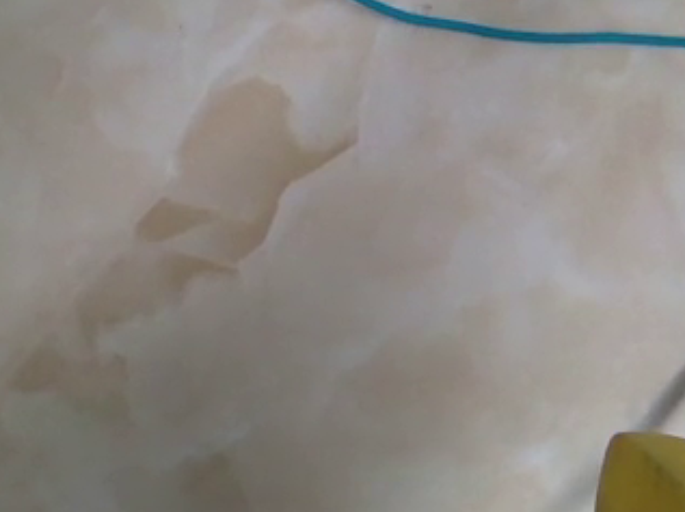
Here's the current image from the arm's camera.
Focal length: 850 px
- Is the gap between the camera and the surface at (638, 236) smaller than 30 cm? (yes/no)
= Yes
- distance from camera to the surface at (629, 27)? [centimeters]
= 17.2
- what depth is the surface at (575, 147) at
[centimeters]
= 16.8
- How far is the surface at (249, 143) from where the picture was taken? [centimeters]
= 16.5
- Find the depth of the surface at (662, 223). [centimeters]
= 16.8
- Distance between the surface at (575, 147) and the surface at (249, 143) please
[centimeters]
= 6.4
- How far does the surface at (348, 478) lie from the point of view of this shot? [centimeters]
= 16.0
